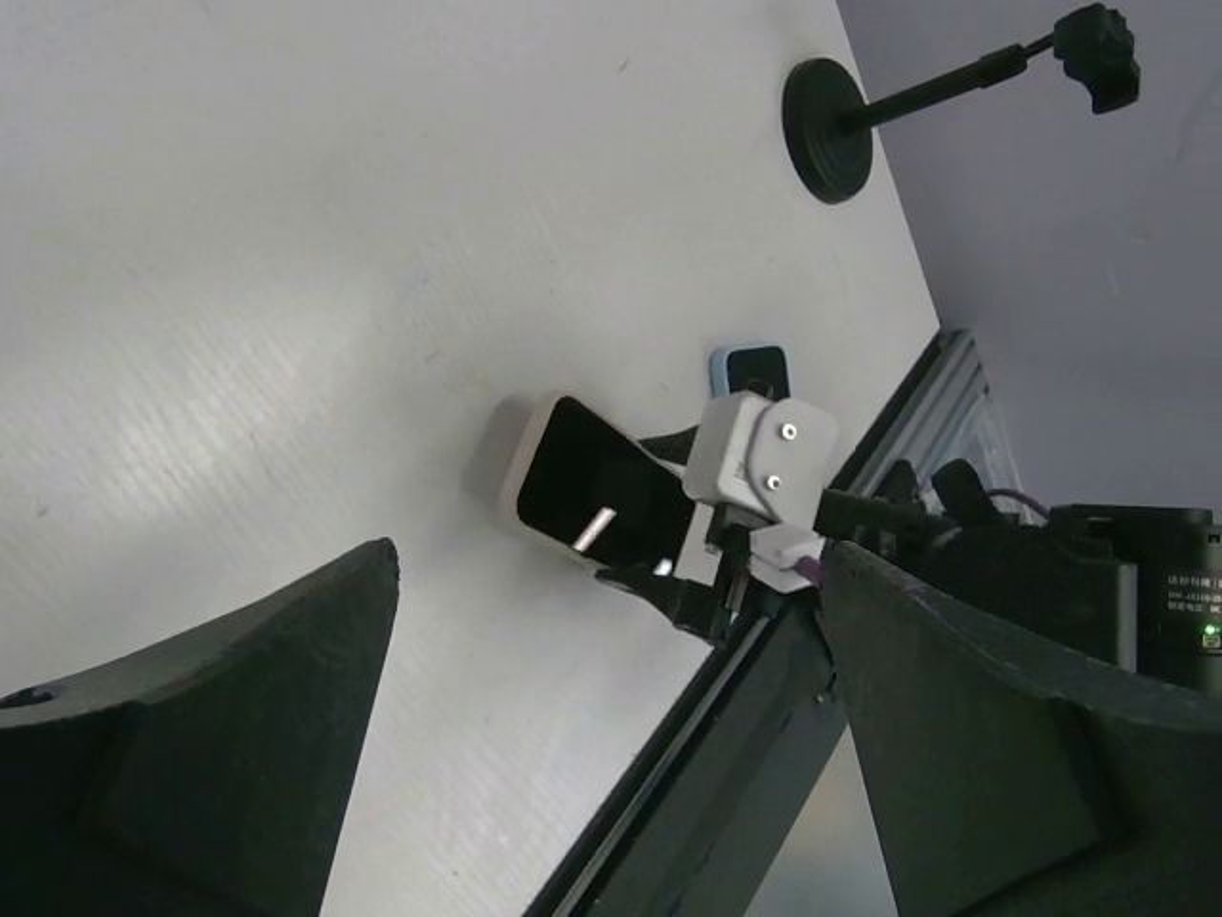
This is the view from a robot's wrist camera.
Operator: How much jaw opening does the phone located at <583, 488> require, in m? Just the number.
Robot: 0.075
